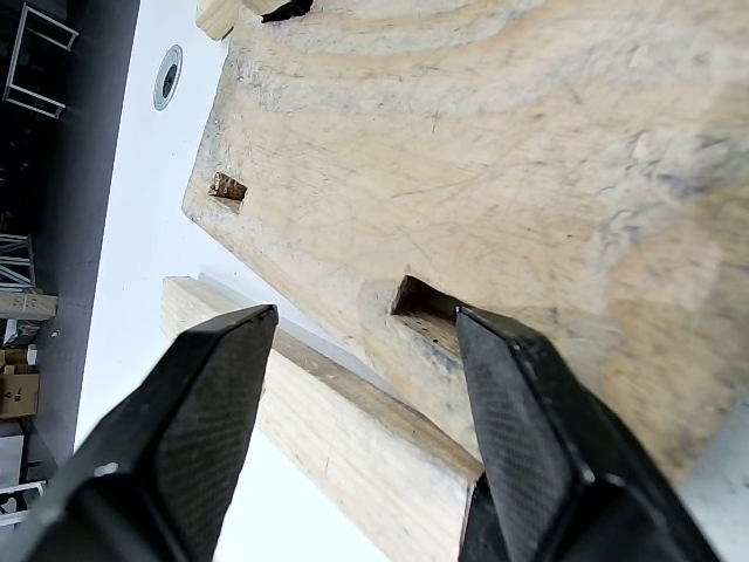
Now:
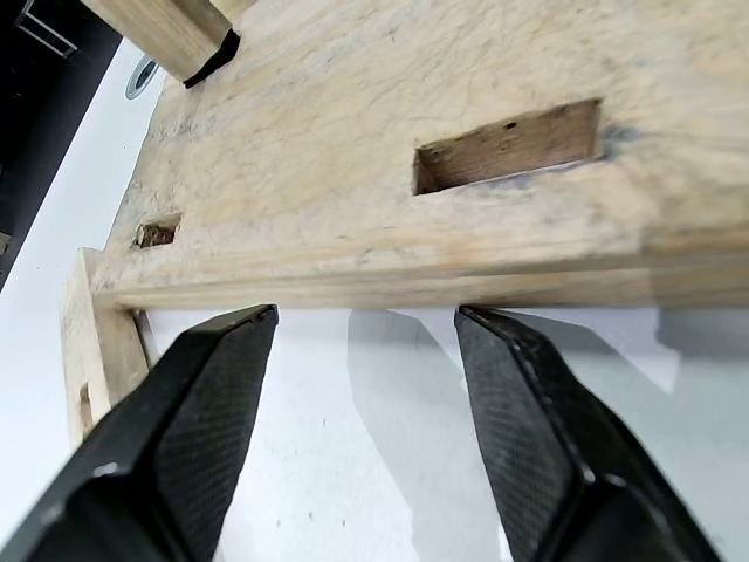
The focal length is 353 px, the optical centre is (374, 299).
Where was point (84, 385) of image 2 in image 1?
hidden
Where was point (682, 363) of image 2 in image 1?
out of view
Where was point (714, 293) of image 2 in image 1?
out of view
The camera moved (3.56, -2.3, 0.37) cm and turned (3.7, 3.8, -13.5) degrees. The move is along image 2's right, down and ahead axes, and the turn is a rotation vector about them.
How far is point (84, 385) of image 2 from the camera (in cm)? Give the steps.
Same point in image 1: hidden, so can't triangulate
Depth by eye ≈ 15.4 cm
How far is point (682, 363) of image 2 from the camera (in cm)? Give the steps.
Same point in image 1: out of view, so can't triangulate
Depth by eye ≈ 7.4 cm
